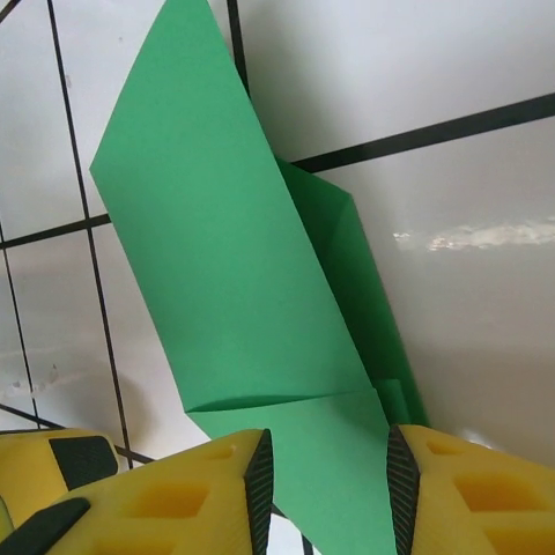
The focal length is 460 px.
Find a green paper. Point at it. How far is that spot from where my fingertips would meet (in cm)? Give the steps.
Where the fingertips would meet: pixel (331, 450), depth ≈ 9.3 cm
Green paper: pixel (241, 300), depth ≈ 12.6 cm
Forward = object depth - fingertip depth = 12.6 - 9.3 = 3.3 cm
Right of the fingertips ≈ -2.4 cm
Down from the fingertips ≈ -3.0 cm
Total distance = √(forward² + right² + down²) = √(3.3² + (-2.4)² + (-3.0)²) = 5.1 cm
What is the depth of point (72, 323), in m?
0.212
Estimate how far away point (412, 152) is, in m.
0.098
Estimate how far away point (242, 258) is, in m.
0.121
